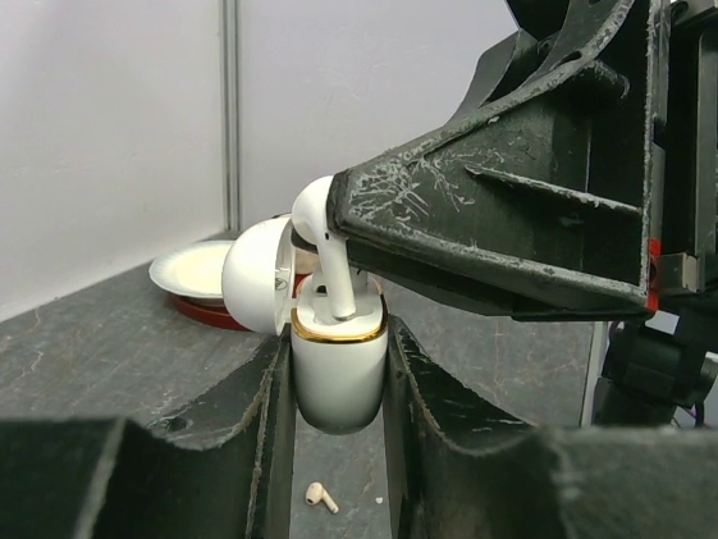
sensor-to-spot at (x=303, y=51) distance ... 34.9 inches
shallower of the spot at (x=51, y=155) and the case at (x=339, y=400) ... The case at (x=339, y=400)
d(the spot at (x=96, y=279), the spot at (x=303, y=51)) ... 20.7 inches
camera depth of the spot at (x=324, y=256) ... 4.3 inches
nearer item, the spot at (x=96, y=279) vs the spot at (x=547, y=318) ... The spot at (x=547, y=318)
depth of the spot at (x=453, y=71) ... 30.9 inches
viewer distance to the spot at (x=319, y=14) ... 33.5 inches
